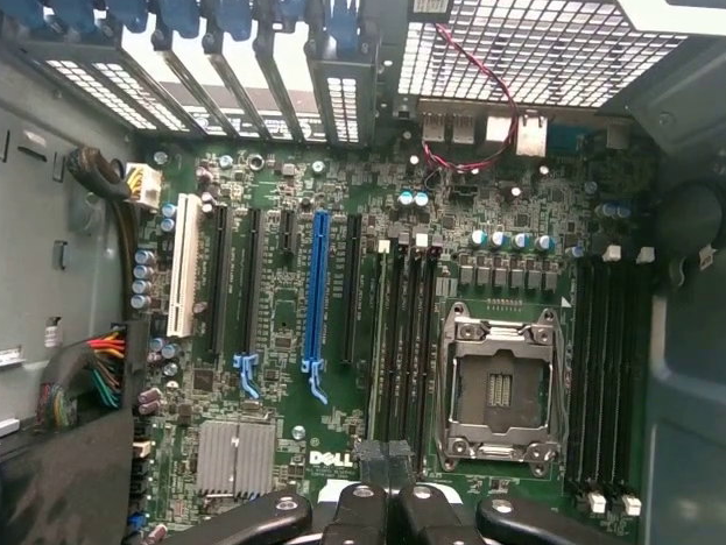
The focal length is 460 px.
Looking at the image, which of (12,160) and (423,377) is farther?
(423,377)

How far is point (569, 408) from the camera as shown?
281 millimetres

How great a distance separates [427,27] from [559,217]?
0.154 meters

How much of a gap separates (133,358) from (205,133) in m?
0.142

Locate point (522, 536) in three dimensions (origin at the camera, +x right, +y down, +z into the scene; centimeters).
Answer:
(2.9, 4.7, 8.1)

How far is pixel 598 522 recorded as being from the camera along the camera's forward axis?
11.00 inches

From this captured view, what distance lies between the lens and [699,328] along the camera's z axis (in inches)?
9.78

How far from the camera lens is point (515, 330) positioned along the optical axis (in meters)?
0.279

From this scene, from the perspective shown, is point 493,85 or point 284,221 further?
point 284,221

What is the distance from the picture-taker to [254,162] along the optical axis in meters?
0.290

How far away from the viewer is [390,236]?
28.3 centimetres

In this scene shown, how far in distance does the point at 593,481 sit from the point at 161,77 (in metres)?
0.325

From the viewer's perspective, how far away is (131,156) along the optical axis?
285 millimetres

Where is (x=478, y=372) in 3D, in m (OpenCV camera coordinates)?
(0.071, 0.061, 0.280)

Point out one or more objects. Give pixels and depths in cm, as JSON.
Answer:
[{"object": "blue slot strip", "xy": [317, 288], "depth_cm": 28.1}, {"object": "motherboard", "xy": [281, 333], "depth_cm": 28.5}, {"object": "CPU socket", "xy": [498, 386], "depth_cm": 28.0}]

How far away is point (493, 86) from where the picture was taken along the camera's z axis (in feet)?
0.781

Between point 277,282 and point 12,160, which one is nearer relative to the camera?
point 12,160

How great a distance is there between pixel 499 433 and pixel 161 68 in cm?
26.6
